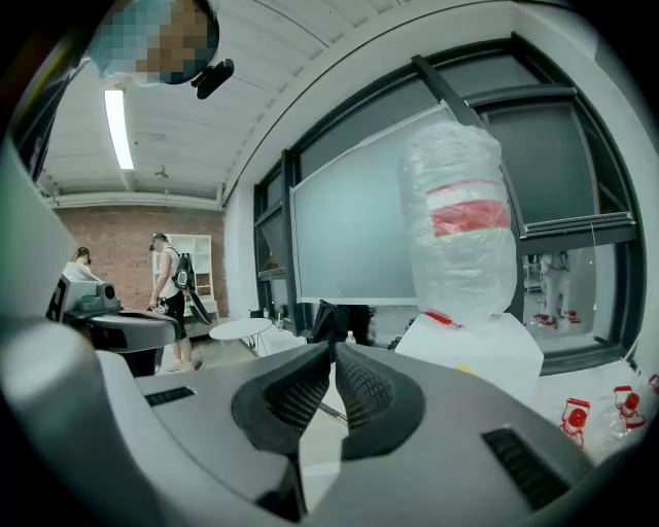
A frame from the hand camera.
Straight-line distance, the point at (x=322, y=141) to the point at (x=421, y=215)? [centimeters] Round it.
The vector from the point at (x=322, y=141) to the point at (x=421, y=215) has a length of 186 cm.
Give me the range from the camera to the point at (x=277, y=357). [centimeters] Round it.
The z-distance from the camera to the point at (x=277, y=357) is 8 cm.
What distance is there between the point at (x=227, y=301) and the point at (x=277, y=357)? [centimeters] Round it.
Measured in 3D, the distance from the point at (x=227, y=301) to the point at (x=277, y=357) is 371 cm.
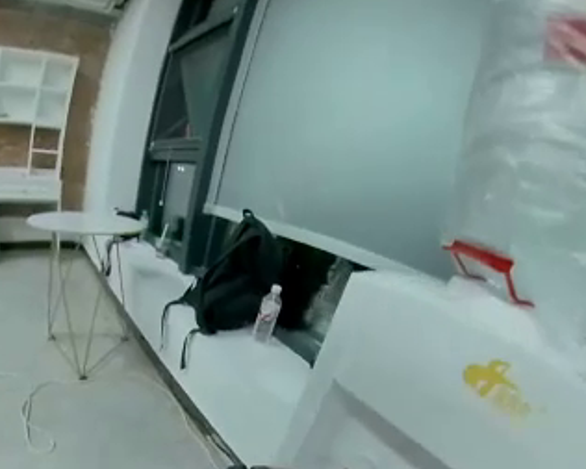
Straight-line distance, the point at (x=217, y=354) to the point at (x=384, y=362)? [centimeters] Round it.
The vector from the point at (x=217, y=354) to the point at (x=384, y=362) has a length of 83 cm.
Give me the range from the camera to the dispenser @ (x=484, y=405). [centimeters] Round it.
The z-distance from the camera to the dispenser @ (x=484, y=405) is 17 cm.
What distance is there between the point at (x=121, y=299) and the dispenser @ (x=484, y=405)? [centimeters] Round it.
Measured in 3D, the distance from the point at (x=121, y=299) to the dispenser @ (x=484, y=405) is 196 cm.
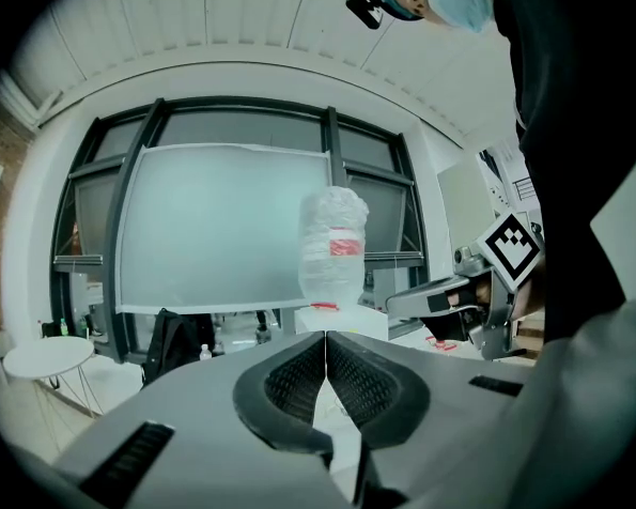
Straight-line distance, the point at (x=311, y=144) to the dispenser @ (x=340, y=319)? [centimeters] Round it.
The vector from the point at (x=311, y=144) to the dispenser @ (x=340, y=319) has a length of 164 cm.
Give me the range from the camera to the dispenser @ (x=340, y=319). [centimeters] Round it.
The z-distance from the camera to the dispenser @ (x=340, y=319) is 56 cm.
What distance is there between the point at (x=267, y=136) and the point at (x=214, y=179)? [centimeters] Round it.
Measured in 3D, the distance from the point at (x=267, y=136) to the point at (x=214, y=179) is 68 cm.
